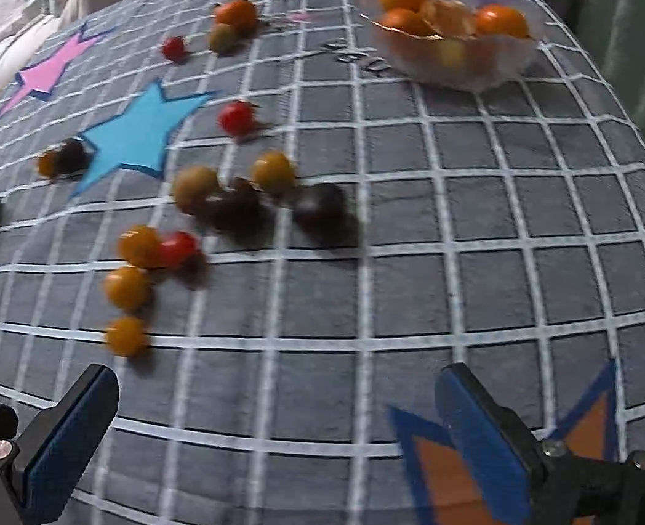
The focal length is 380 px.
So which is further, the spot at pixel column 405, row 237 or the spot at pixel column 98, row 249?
The spot at pixel column 98, row 249.

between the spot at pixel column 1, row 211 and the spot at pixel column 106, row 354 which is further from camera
The spot at pixel column 1, row 211.

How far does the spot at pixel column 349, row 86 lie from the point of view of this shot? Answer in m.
0.231 metres.

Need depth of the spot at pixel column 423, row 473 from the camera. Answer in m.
0.125 metres.

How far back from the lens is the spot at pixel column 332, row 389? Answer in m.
0.146 metres.

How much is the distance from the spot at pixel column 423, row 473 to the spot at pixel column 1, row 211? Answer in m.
0.364 metres.

